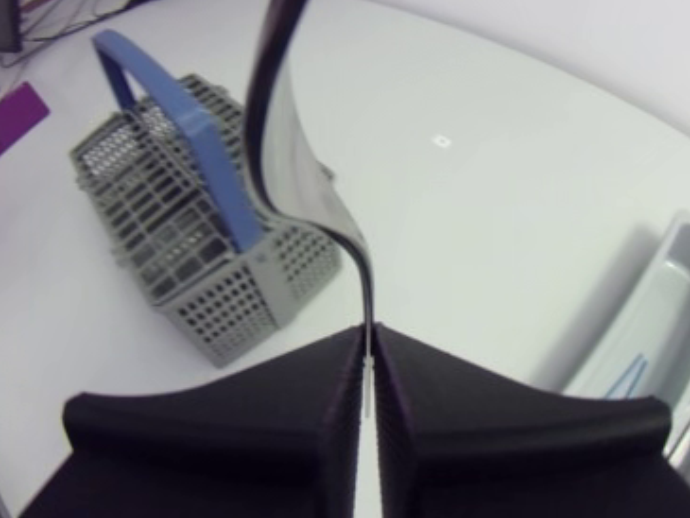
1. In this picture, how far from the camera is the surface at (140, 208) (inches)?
Around 11.5in
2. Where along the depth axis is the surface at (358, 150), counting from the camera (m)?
Around 0.468m
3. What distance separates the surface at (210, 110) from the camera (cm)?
Around 34.1cm
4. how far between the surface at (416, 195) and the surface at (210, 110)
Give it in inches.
Around 8.5in
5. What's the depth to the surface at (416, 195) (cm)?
Around 42.6cm
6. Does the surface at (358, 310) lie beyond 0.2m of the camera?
Yep
